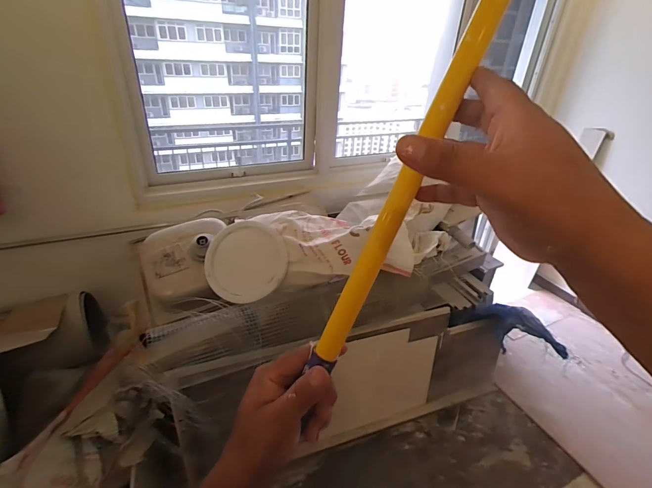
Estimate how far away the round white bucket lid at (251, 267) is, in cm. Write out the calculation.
Opposite edges: (204, 262), (288, 261)
Physical span ≈ 30.7 cm
Apparent span = √((288 − 204)² + (262 − 261)²) = 84 px
Focal length ≈ 340 px
Distance from the camera = focal length × physical span / apparent span = 340 × 30.7 / 84 = 124.3 cm
